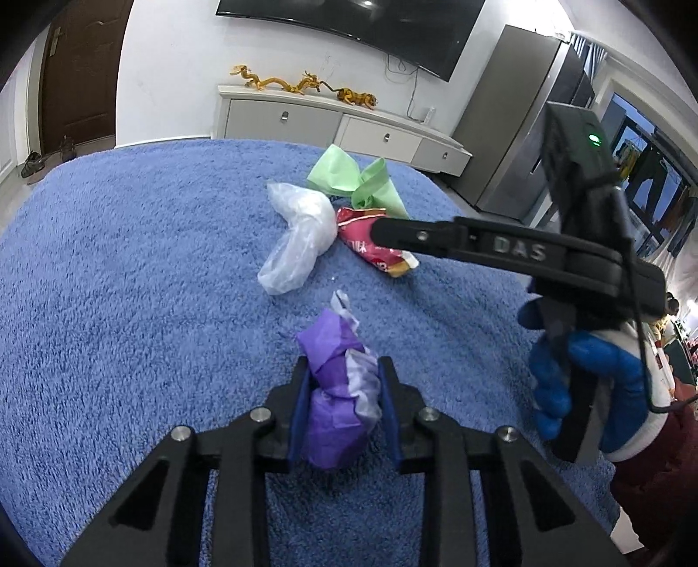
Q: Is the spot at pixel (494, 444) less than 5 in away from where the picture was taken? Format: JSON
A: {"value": true}
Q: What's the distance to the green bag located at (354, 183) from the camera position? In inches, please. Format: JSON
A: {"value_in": 8.5}
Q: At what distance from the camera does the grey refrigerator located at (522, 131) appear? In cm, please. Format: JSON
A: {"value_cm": 136.2}
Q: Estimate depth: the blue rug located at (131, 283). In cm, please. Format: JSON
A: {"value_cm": 12.6}
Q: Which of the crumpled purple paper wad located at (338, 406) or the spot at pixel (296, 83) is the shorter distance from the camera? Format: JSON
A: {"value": "crumpled purple paper wad located at (338, 406)"}
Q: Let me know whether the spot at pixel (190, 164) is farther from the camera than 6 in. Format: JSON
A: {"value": true}
